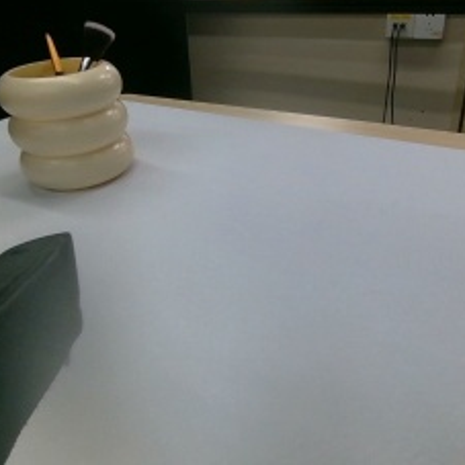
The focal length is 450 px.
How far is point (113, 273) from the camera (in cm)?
28.7
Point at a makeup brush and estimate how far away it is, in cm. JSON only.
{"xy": [97, 33], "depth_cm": 38.9}
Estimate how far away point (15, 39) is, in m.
0.98
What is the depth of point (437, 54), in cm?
139.3
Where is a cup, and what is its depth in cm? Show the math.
Pixel: (64, 109)
Edge pixels: (8, 133), (126, 114)
Apparent span = √((126 − 8)² + (133 − 114)²) = 120 px
Actual span ≈ 9.8 cm
Depth = focal length × actual span ÷ apparent span = 450 × 9.8 ÷ 120 = 36.8 cm
